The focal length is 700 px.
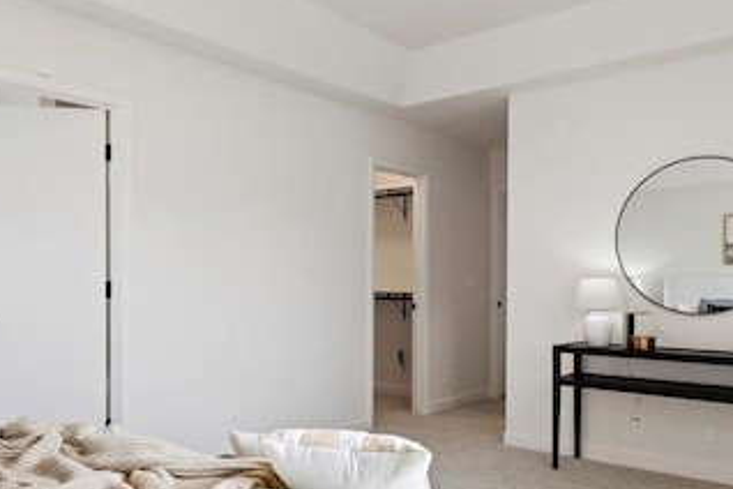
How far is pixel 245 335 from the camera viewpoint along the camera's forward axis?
429 centimetres

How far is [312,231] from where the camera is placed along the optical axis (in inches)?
189

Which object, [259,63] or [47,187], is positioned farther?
[259,63]

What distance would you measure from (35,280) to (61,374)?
1.63 feet

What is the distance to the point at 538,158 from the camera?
191 inches

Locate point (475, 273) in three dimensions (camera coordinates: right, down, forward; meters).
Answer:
(0.99, 0.28, 6.49)

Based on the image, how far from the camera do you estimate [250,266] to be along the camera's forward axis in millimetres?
4358

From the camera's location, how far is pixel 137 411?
367 centimetres

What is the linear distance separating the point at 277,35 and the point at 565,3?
1.73 m

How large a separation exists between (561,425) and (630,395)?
49 centimetres

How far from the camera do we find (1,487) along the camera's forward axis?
5.12 feet

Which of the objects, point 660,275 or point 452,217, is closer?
point 660,275

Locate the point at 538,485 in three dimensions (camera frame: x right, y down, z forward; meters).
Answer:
(0.94, 1.33, 3.84)

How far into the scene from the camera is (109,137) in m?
3.68

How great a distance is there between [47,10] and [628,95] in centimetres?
336

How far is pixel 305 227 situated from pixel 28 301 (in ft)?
6.24

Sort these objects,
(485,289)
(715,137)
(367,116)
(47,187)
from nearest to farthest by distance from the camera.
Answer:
(47,187), (715,137), (367,116), (485,289)

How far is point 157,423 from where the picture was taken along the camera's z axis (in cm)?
377

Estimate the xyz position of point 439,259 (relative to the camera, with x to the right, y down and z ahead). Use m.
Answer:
(0.61, 0.14, 5.99)

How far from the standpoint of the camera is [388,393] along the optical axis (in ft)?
22.6

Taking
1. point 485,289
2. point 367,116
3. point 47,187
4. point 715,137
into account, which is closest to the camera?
point 47,187

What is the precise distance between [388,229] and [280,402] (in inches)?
124

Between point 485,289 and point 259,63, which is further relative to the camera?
point 485,289
